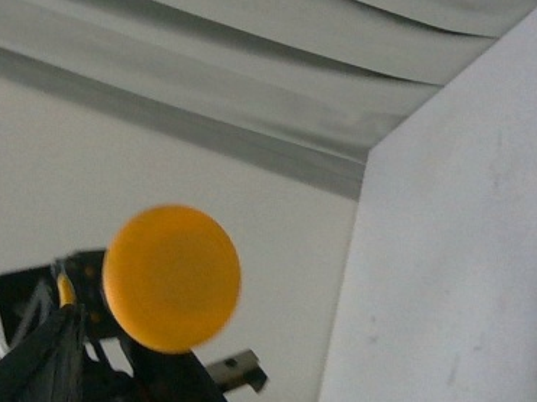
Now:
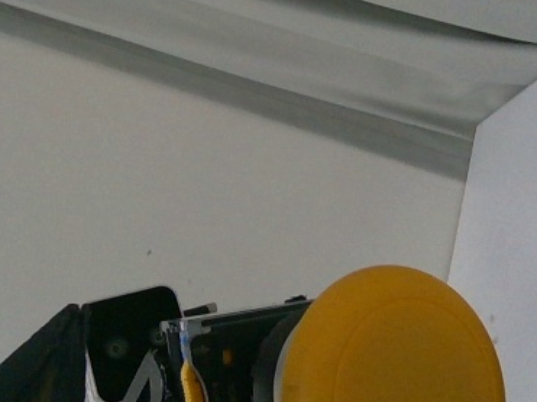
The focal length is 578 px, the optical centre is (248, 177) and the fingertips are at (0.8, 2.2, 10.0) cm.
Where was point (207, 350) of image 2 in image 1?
[75, 266]
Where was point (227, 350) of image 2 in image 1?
[88, 268]
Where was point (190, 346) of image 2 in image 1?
[65, 266]
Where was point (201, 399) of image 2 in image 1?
[70, 291]
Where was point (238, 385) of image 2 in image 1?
[94, 288]
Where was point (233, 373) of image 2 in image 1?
[91, 281]
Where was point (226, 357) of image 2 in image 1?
[87, 272]
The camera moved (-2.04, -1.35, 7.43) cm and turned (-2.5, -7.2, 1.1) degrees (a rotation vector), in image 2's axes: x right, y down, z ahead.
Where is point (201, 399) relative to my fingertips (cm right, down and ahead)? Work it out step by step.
Same point in image 1: (70, 291)
Lens distortion: small
Corrected for the turn = (70, 291) rotated by (2.5, 7.2, -1.1) degrees = (150, 265)
Disparity in y = 265 − 399 = -134 px
Pixels from centre = 265 − 177 = 88 px
Depth = (focal length × move down − pixels from centre × move ahead) / disparity = (578 × (-1.35) − 88 × 7.43) / (-134) = (-780.3 − 653.84) / (-134) = -1434.14 / (-134) = 10.7 cm
Right of the camera = (x − centre x) × depth / focal length = (201 − 248) × 10.7 / 578 = -0.9 cm
Down from the camera = (y − centre y) × depth / focal length = (399 − 177) × 10.7 / 578 = 4.1 cm
Offset = (right, down, depth) − fingertips = (-0.9, 4.1, 10.7) − (0.8, 2.2, 10.0) = (-1.7, 1.9, 0.7) cm
Between the fingers? no
